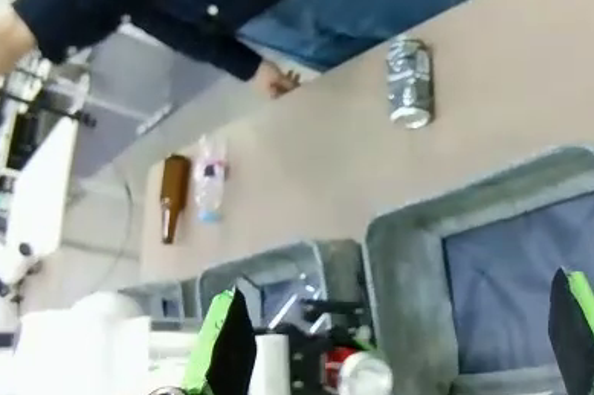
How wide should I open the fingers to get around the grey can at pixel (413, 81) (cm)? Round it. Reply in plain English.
To grasp the grey can at pixel (413, 81), the gripper must open about 6 centimetres.
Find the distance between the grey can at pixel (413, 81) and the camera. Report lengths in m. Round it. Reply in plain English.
The grey can at pixel (413, 81) lies at roughly 0.71 metres from the camera.
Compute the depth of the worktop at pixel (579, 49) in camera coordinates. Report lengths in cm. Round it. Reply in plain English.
The camera is separated from the worktop at pixel (579, 49) by 60 centimetres.
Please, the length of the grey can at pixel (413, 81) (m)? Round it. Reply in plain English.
The object referred to as the grey can at pixel (413, 81) is roughly 0.12 metres long.
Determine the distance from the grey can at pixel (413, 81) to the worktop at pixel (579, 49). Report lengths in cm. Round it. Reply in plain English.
Taking depth into account, the grey can at pixel (413, 81) and the worktop at pixel (579, 49) are 22 centimetres apart.
